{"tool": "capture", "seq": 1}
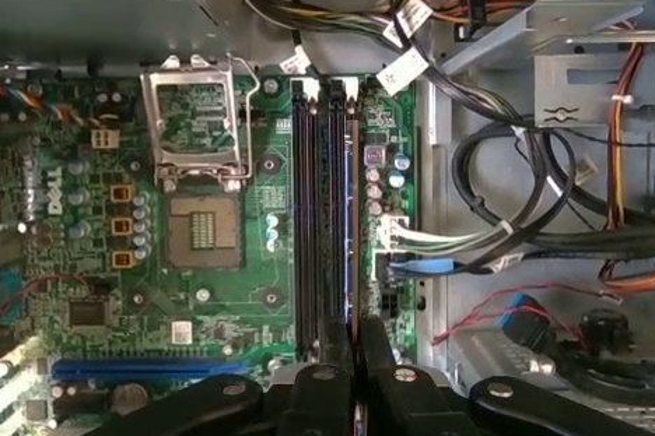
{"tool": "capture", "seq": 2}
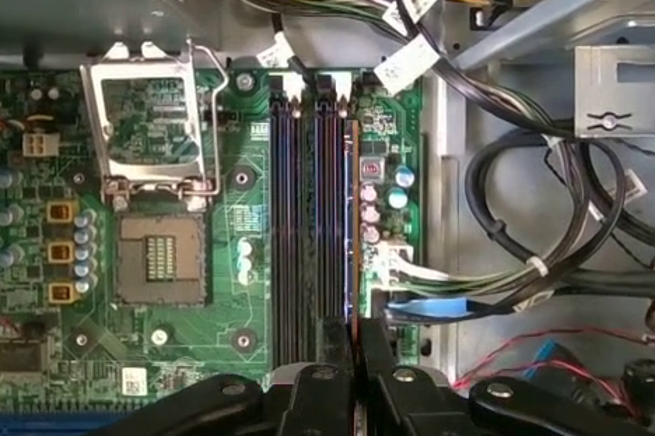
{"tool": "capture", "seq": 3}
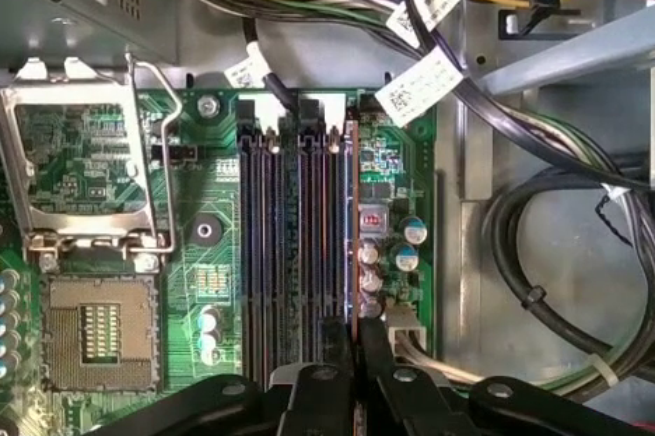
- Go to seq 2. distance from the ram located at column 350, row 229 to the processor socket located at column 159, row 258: 9cm
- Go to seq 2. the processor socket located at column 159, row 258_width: 4cm
